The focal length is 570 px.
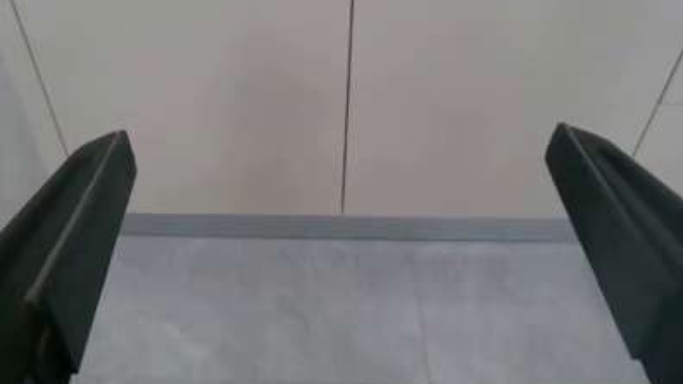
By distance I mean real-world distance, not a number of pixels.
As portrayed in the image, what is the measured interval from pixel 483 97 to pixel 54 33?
1.843 ft

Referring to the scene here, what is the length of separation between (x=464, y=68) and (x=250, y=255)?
495 millimetres

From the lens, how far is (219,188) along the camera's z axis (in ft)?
2.845

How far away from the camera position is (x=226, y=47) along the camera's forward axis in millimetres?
695

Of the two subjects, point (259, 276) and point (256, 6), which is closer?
point (256, 6)

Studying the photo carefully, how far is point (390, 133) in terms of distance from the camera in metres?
0.808

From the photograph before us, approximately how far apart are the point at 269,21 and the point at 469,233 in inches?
22.05

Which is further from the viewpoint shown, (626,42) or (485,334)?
(485,334)

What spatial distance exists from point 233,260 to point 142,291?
162 millimetres

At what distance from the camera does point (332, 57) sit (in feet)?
2.347

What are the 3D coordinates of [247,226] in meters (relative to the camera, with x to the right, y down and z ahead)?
(-0.171, 0.061, 1.007)

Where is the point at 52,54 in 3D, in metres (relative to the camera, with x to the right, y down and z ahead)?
(-0.369, -0.177, 0.685)

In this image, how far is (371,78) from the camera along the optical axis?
74.0 cm

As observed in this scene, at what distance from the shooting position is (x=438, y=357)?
0.884 metres

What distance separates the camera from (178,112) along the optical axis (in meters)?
0.760

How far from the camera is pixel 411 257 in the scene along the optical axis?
1013 millimetres

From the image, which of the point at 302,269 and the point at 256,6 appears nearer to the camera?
the point at 256,6
